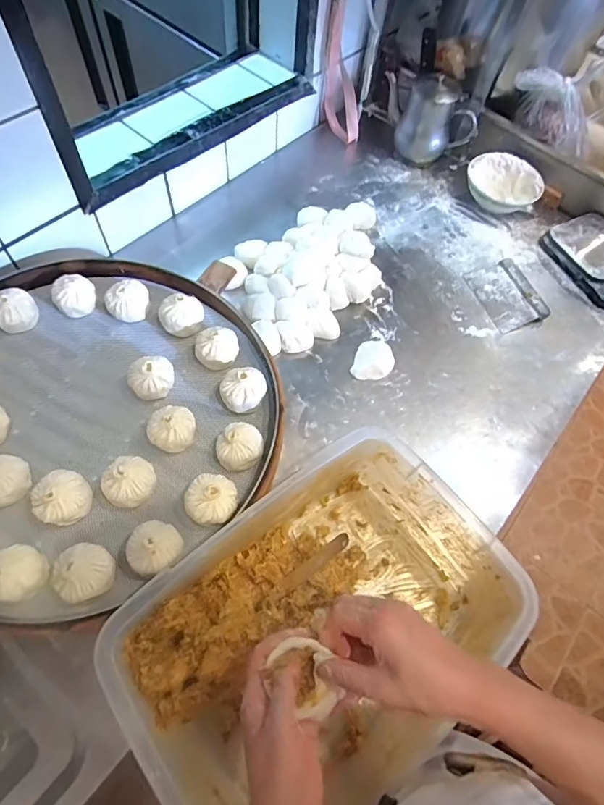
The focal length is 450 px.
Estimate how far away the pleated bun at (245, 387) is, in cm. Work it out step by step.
Edges: (218, 388), (267, 388)
Physical span ≈ 6.7 cm
Span in pixels = 267 - 218 = 49 px
Distance = focal length × physical span / span in pixels = 450 × 6.7 / 49 = 61.5 cm
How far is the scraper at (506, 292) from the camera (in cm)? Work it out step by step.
Edges: (487, 267), (527, 325)
Physical span ≈ 13.5 cm
Span in pixels = √((527 - 487)² + (325 - 267)²) = 70 px
Distance = focal length × physical span / span in pixels = 450 × 13.5 / 70 = 86.8 cm
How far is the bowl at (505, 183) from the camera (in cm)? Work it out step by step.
Edges: (467, 183), (544, 184)
Physical span ≈ 16.4 cm
Span in pixels = √((544 - 467)² + (184 - 183)²) = 77 px
Distance = focal length × physical span / span in pixels = 450 × 16.4 / 77 = 95.8 cm
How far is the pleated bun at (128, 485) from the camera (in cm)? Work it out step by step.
Edges: (100, 482), (157, 482)
Physical span ≈ 7.0 cm
Span in pixels = 157 - 100 = 57 px
Distance = focal length × physical span / span in pixels = 450 × 7.0 / 57 = 55.3 cm
